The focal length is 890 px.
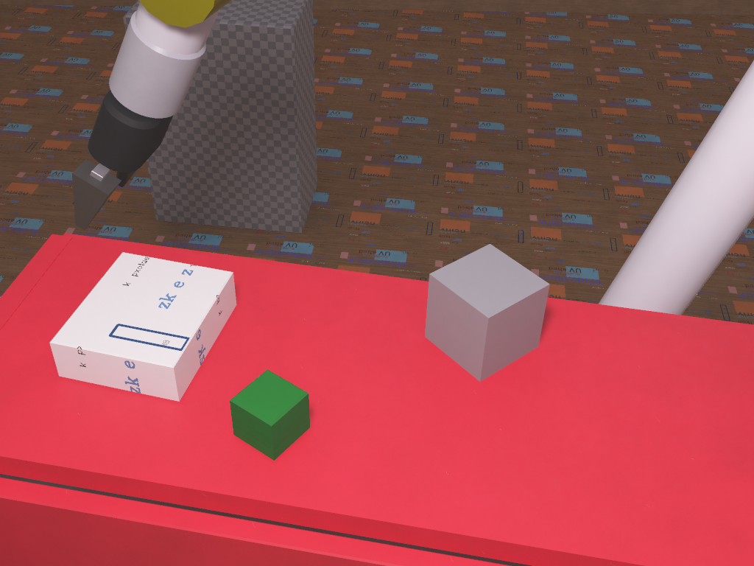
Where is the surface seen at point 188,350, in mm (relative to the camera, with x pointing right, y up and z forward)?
(-102, -37, 482)

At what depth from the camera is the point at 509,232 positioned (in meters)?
2.490

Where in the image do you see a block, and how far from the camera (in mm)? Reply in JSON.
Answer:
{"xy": [485, 311], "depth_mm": 475}

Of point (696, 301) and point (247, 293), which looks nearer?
point (247, 293)

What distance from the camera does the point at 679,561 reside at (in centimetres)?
41.2

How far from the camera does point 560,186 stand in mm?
2684

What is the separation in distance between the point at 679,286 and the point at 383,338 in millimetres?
268

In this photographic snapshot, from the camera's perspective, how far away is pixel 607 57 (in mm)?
3408

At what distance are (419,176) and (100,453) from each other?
90.89 inches

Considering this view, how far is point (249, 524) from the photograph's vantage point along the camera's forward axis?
1.453ft

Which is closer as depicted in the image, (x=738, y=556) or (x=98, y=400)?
(x=738, y=556)

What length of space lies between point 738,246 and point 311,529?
2.149m

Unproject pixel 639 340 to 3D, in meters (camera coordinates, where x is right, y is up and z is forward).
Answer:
(0.156, -0.034, 0.530)

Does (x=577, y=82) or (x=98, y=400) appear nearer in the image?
(x=98, y=400)

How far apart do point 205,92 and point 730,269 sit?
1452 millimetres

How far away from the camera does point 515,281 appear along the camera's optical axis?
0.496 metres

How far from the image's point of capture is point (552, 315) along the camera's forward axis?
1.794ft

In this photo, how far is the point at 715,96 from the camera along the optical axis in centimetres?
316.6
